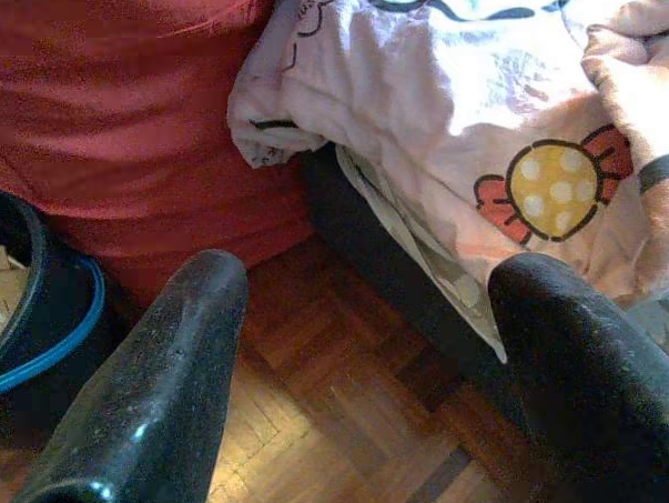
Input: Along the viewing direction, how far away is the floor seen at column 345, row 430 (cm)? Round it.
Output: 63
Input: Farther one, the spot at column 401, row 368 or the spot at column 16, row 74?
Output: spot at column 401, row 368
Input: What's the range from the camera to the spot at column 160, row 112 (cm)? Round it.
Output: 47
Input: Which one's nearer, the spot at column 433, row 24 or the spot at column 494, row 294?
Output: spot at column 494, row 294
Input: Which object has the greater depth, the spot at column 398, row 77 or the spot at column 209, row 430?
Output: spot at column 398, row 77
